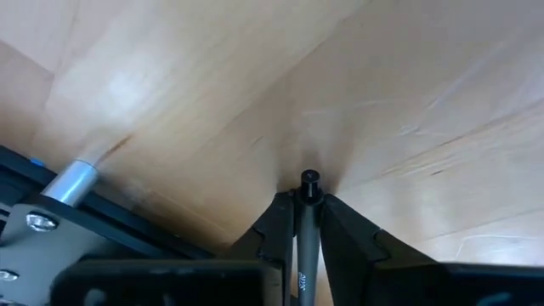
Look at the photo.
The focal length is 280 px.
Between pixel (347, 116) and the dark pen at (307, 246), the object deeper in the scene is the dark pen at (307, 246).
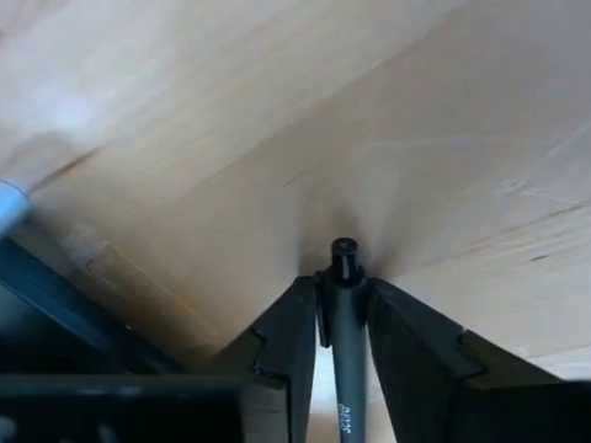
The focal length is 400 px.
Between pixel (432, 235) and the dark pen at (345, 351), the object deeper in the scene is the dark pen at (345, 351).
